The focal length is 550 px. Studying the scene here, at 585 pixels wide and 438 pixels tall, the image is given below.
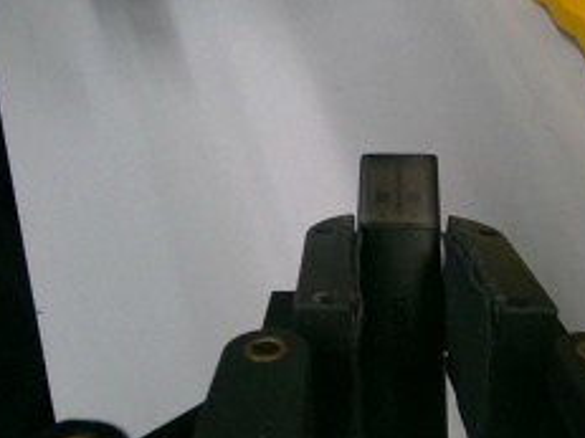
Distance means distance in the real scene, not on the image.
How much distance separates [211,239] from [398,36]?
0.467 feet

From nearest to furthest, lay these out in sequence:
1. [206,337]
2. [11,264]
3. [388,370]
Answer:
[388,370] < [206,337] < [11,264]

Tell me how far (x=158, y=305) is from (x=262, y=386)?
0.687 ft

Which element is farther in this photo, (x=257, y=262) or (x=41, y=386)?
(x=41, y=386)

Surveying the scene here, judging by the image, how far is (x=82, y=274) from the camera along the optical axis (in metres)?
0.27

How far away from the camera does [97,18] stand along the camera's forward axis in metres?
0.32

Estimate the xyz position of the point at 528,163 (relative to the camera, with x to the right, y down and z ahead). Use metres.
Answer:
(0.112, -0.026, 0.251)

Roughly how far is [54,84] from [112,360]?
154 mm

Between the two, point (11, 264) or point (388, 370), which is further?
point (11, 264)

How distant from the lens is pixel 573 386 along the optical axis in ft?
0.19

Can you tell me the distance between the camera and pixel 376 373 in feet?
0.28

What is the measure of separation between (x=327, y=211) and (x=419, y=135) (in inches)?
2.31

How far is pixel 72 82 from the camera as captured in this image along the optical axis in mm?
309

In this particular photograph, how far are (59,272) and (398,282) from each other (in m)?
0.23

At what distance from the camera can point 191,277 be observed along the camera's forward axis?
0.863ft

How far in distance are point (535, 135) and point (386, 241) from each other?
20.0 centimetres

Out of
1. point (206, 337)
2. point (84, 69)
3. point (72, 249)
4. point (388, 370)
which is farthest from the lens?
point (84, 69)

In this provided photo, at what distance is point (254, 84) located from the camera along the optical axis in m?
0.29

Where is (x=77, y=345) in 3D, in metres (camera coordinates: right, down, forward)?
(-0.098, 0.058, 0.262)

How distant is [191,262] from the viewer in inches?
10.45

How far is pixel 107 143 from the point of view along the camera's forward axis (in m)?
0.29

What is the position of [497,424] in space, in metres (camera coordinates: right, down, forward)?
(0.027, 0.027, 0.069)
